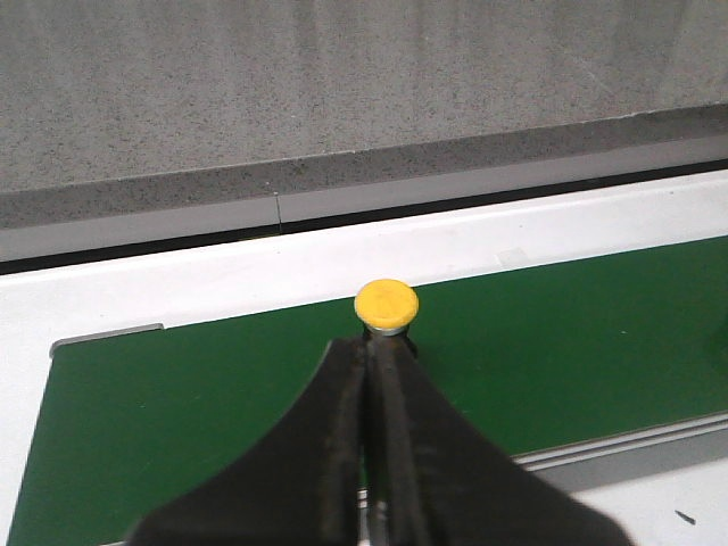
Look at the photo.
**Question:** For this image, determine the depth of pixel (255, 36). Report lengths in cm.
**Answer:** 74.6 cm

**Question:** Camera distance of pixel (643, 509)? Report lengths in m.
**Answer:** 0.377 m

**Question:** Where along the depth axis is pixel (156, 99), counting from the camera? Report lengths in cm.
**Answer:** 62.0 cm

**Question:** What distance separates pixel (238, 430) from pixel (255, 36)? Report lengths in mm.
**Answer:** 562 mm

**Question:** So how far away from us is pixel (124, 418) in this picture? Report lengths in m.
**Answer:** 0.361 m

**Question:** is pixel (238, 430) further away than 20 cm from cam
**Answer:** Yes

